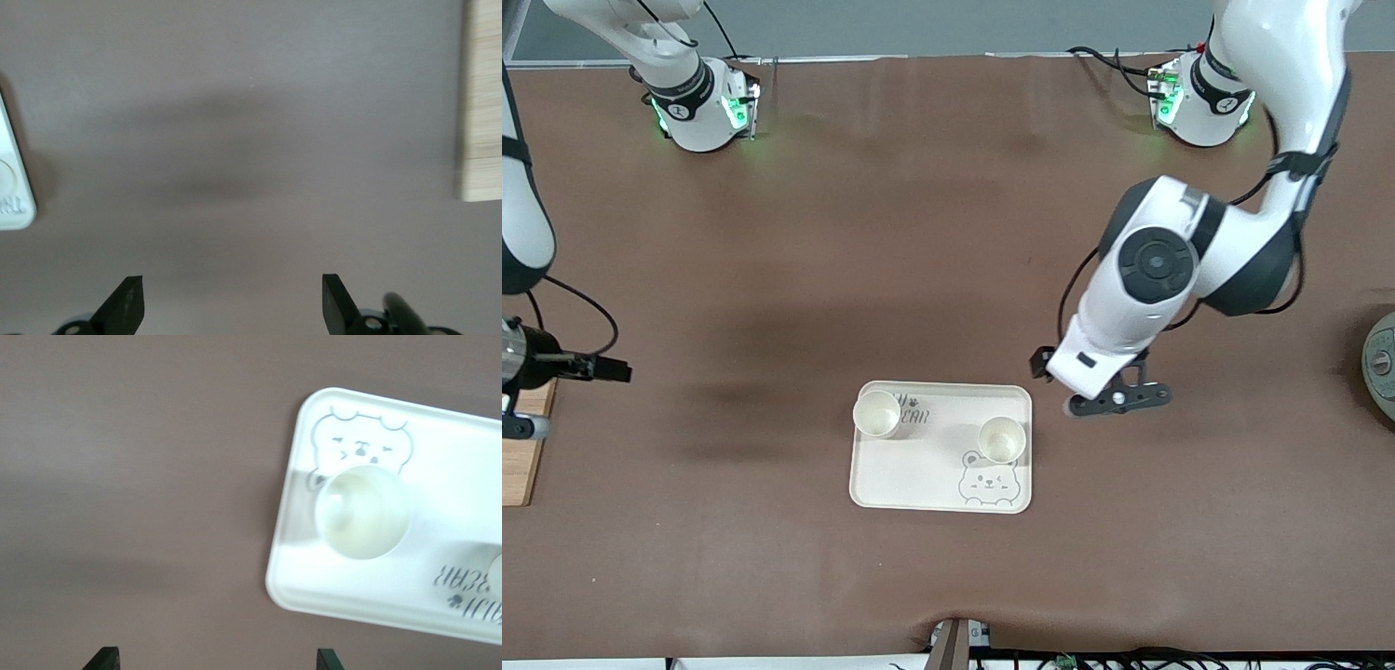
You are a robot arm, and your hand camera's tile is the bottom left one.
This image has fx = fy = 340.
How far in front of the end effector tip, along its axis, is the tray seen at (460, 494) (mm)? 183 millimetres
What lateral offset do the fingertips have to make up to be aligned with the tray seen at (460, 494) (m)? 0.236 metres to the right
